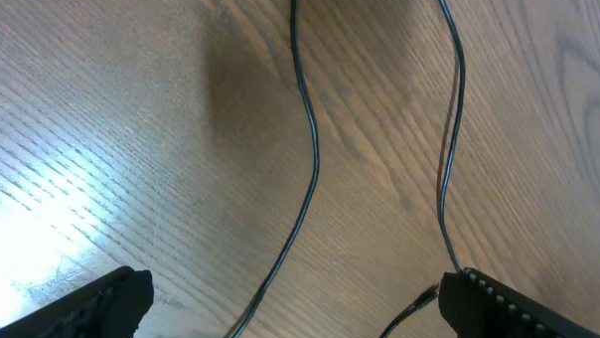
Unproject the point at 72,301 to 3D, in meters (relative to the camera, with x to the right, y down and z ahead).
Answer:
(-0.050, 0.029, 0.069)

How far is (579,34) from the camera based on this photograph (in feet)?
1.15

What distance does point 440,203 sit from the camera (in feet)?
1.07

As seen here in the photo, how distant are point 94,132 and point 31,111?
0.04 meters

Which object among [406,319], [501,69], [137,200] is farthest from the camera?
[406,319]

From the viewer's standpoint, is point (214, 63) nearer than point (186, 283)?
Yes

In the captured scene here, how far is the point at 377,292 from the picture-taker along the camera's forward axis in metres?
0.32

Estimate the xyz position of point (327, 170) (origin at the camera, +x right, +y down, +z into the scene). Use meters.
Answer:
(0.023, 0.001, 0.273)

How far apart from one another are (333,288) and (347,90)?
180 mm

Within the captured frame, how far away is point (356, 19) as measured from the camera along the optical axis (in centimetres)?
25.7

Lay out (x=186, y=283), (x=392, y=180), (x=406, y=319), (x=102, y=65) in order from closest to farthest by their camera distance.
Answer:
(x=102, y=65) < (x=186, y=283) < (x=392, y=180) < (x=406, y=319)

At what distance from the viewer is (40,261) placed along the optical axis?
211 mm

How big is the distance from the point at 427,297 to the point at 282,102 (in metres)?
0.26

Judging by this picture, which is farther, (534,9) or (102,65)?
(534,9)

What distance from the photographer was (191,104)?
226 millimetres

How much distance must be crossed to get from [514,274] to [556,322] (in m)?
0.41

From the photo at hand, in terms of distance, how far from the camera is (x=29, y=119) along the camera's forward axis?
19.5cm

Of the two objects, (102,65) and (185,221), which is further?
(185,221)

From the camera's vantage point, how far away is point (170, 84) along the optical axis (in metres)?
0.22

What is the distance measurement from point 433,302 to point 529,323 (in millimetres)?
325

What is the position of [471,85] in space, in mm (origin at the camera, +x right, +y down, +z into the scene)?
(166, -80, 311)

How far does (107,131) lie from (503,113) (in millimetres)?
360

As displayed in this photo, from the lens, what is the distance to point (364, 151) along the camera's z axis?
11.13 inches
